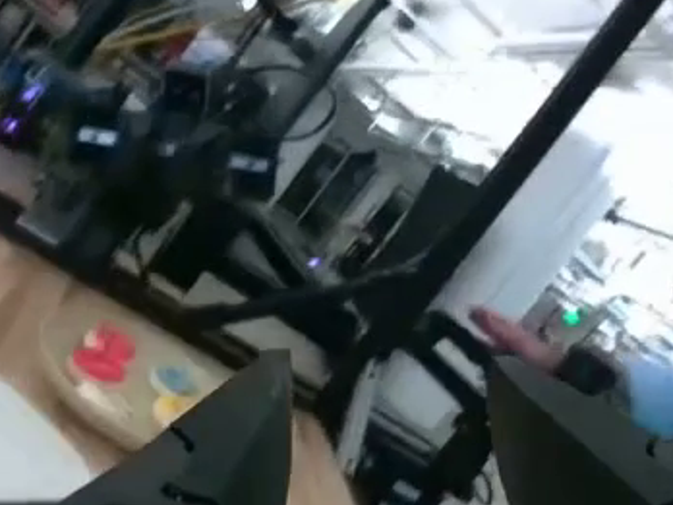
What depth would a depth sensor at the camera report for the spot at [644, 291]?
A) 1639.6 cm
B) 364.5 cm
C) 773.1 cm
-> B
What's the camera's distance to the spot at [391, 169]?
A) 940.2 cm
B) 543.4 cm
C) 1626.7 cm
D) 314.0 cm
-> D
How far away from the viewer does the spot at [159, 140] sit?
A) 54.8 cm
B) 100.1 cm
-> A
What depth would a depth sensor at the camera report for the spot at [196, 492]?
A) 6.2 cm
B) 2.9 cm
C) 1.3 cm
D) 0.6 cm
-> A
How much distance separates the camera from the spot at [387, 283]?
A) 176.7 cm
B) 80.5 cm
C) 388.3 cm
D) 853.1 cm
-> B
